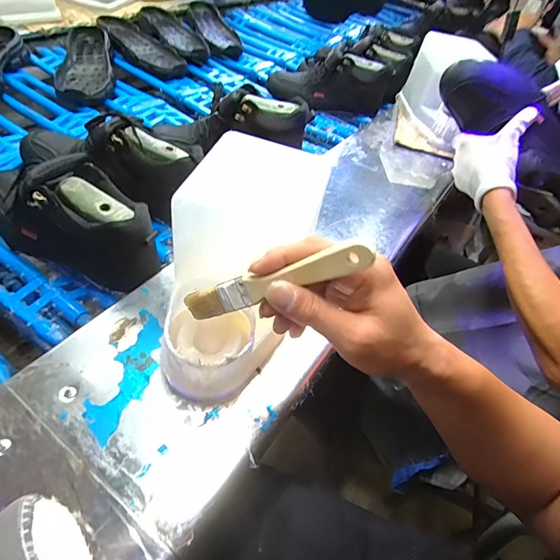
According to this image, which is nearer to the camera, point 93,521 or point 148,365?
point 93,521

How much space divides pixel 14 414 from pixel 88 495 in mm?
106

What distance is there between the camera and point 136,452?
33.6cm

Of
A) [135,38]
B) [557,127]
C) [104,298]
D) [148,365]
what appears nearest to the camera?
[148,365]

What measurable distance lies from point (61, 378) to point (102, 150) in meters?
0.32

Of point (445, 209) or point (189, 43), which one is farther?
point (445, 209)

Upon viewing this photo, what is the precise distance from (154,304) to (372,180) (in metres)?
0.47

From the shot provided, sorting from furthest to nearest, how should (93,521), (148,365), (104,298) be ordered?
(104,298), (148,365), (93,521)

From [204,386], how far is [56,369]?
0.15 metres

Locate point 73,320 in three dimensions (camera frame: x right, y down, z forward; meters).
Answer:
(-0.250, 0.049, 0.449)

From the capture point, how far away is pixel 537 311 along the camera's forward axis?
461 millimetres

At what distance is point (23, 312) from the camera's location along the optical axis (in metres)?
0.44

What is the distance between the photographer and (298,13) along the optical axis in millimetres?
1498

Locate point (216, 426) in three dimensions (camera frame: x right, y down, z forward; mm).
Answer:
(-62, 144, 365)

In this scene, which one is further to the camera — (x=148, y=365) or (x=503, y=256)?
(x=503, y=256)

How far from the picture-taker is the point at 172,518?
12.16 inches

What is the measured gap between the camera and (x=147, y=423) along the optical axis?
354 millimetres

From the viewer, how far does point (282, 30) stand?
52.89 inches

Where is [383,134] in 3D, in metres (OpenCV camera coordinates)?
(0.236, -0.331, 0.844)

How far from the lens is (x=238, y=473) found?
345 millimetres

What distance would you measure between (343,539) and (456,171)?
55.2cm

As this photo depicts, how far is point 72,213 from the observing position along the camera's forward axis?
1.384 feet

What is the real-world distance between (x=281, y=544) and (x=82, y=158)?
0.52 meters
